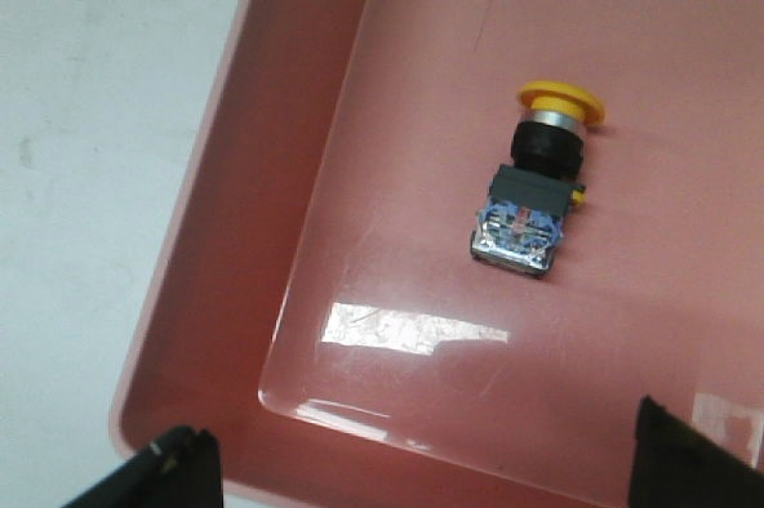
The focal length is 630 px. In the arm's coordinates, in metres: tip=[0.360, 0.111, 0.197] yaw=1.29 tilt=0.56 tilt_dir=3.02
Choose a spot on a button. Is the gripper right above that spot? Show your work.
Button: pixel (537, 179)
Where the gripper would land: (463, 437)
Gap right in the picture ≈ 0.037 m
Gap up in the picture ≈ 0.106 m
Picture right, in the arm's axes = (cos(yaw), sin(yaw)) = (cos(1.29), sin(1.29)) = (0.277, 0.961)
Picture up, in the arm's axes = (-sin(yaw), cos(yaw)) = (-0.961, 0.277)
Move = gap right × picture right + gap up × picture up = 0.037 × (0.277, 0.961) + 0.106 × (-0.961, 0.277) = (-0.092, 0.065) m
New position = tip + move = (0.360, 0.111) + (-0.092, 0.065) = (0.268, 0.176) m
Distance to move = √((-0.092)² + 0.065²) = 0.113 m
Lined up (within 0.02 m)? 0.113 ≥ 0.02, so no
